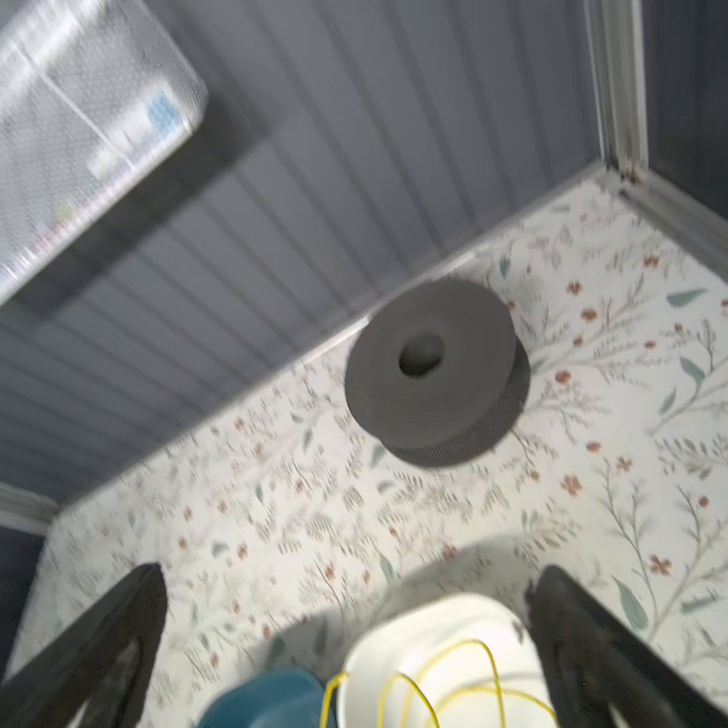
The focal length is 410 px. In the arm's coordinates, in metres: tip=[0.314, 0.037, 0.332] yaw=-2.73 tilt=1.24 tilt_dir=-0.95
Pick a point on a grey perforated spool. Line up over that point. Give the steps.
Grey perforated spool: pixel (437, 370)
Spot straight below the gripper: (573, 685)
Error right in the picture ≈ -0.039 m
Error up in the picture ≈ 0.248 m
Picture right, in the arm's axes = (cos(yaw), sin(yaw)) = (cos(-2.73), sin(-2.73)) = (-0.916, -0.400)
Picture up, in the arm's axes = (-sin(yaw), cos(yaw)) = (0.400, -0.916)
Move = error right · picture right + error up · picture up = -0.039 · (-0.916, -0.400) + 0.248 · (0.400, -0.916) = (0.135, -0.212) m
Goal = tip + move = (0.314, 0.037) + (0.135, -0.212) = (0.449, -0.175) m
Distance to move = √(0.135² + (-0.212)²) = 0.251 m
Lined up before the move (within 0.02 m)? 0.251 ≥ 0.02, so no
